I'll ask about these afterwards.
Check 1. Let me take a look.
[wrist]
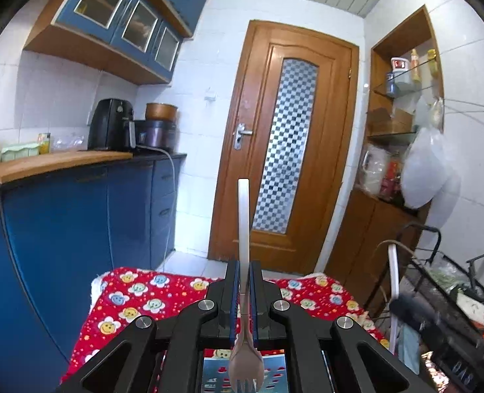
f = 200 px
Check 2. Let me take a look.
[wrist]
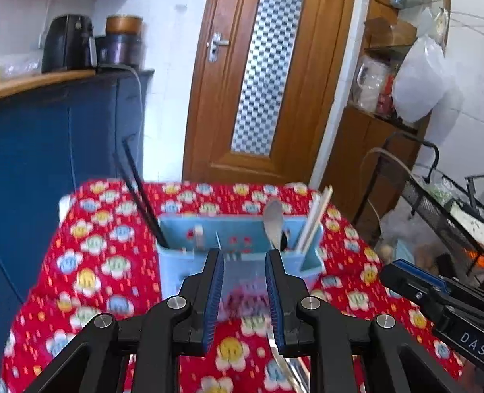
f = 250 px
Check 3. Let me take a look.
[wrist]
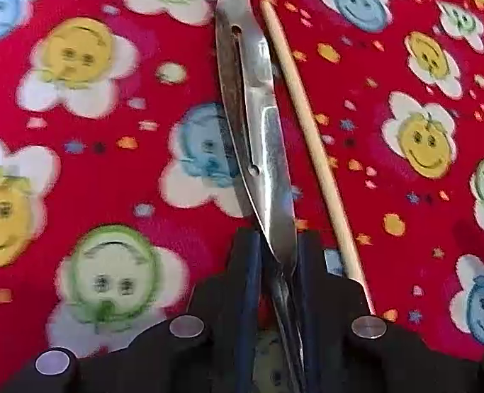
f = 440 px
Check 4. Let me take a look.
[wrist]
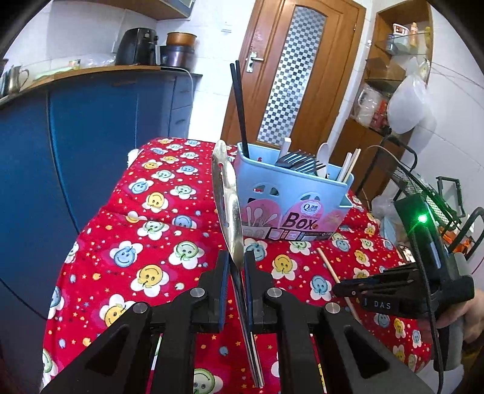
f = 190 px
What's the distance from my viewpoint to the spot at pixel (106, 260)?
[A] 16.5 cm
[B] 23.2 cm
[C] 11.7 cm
[A] 16.5 cm
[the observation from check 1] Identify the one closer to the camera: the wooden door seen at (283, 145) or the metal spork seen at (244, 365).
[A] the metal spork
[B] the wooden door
[A] the metal spork
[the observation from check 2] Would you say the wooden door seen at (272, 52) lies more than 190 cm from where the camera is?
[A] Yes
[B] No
[B] No
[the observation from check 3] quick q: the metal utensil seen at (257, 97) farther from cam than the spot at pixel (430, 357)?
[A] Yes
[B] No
[A] Yes
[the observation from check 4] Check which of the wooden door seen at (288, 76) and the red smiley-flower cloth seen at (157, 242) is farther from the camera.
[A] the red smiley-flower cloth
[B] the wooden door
[B] the wooden door
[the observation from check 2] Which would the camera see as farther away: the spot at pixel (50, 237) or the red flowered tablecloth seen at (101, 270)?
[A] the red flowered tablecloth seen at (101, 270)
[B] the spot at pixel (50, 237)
[B] the spot at pixel (50, 237)
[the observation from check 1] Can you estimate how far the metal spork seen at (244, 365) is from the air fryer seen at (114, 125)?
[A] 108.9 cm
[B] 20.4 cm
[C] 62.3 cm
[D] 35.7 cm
[A] 108.9 cm
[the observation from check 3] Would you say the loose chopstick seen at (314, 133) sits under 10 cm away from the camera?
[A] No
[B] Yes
[A] No
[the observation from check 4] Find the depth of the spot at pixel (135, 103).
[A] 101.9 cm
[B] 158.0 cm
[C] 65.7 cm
[C] 65.7 cm
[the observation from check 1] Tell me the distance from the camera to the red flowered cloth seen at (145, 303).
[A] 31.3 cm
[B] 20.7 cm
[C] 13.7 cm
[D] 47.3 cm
[A] 31.3 cm
